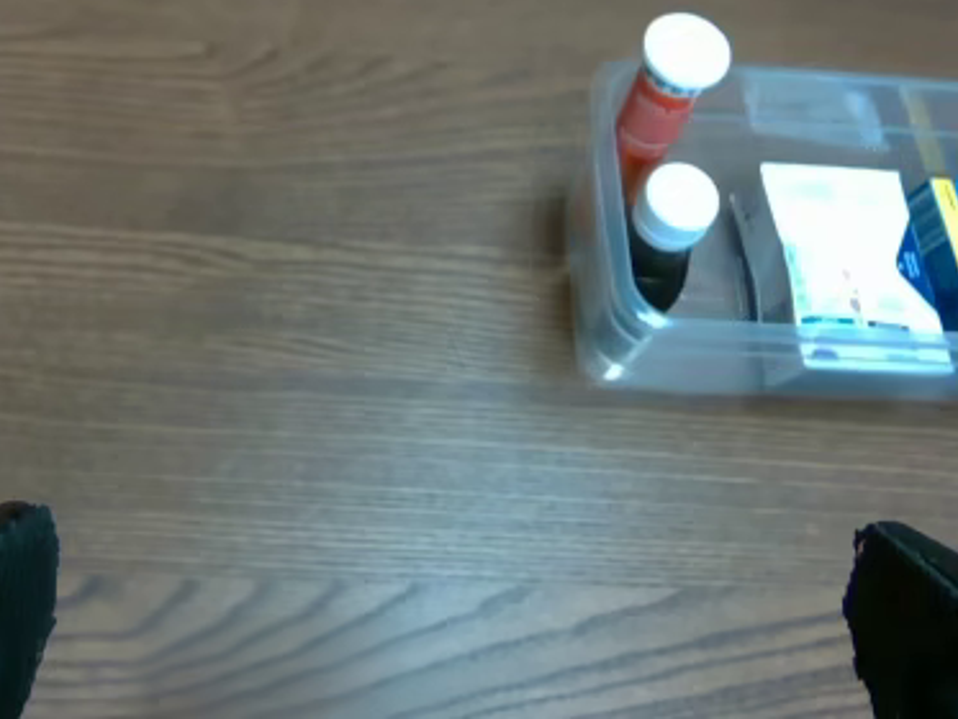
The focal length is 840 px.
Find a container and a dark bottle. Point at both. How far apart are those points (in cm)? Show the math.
Container: pixel (913, 127), depth ≈ 41.2 cm
Dark bottle: pixel (679, 204), depth ≈ 32.0 cm
Difference in the image plane ≈ 14.9 cm
Depth difference = 41.2 - 32.0 = 9.2 cm
Straight-line distance = √(difference in the image plane² + depth difference²) = √(14.9² + 9.2²) = 17.5 cm
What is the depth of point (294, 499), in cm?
36.4
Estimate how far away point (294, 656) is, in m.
0.336
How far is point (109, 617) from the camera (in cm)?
33.4
